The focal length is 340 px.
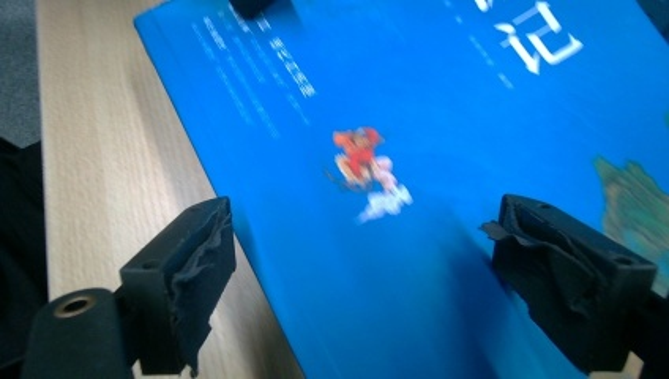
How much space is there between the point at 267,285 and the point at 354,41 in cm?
9.2

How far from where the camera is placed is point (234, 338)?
4.60 inches

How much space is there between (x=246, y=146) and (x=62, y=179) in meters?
0.093

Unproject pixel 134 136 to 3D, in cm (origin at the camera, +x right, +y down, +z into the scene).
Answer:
(-8.9, -2.3, 15.2)

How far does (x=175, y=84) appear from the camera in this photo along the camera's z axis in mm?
117

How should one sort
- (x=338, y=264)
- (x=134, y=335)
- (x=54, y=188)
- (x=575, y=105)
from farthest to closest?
(x=54, y=188)
(x=575, y=105)
(x=338, y=264)
(x=134, y=335)

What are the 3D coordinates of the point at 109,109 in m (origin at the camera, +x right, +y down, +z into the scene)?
(-0.104, -0.037, 0.158)

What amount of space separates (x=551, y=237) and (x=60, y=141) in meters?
0.184

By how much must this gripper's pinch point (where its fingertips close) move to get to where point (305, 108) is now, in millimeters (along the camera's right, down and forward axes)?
(-18, -33, 1)

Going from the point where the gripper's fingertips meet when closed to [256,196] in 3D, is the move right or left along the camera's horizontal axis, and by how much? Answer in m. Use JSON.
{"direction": "left", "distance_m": 0.031}

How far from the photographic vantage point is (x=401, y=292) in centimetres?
8.7

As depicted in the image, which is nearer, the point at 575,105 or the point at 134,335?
the point at 134,335

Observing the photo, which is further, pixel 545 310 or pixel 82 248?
pixel 82 248

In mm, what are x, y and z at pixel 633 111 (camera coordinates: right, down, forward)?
(99, -26, 112)

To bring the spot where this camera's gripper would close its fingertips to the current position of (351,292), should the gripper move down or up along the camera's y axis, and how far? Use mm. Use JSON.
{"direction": "down", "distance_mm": 20}

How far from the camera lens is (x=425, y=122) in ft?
0.364

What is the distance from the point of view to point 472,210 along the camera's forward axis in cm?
9.7

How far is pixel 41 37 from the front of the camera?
0.578 ft

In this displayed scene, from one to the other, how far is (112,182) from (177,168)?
26 millimetres

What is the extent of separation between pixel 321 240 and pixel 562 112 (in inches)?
3.51

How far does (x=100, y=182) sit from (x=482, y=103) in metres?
0.151

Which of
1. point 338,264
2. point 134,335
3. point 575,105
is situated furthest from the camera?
point 575,105

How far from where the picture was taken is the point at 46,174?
14.0 centimetres

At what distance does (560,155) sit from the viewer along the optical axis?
0.342ft

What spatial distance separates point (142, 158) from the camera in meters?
0.147

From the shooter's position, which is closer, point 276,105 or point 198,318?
point 198,318

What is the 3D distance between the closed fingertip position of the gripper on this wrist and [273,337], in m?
0.054
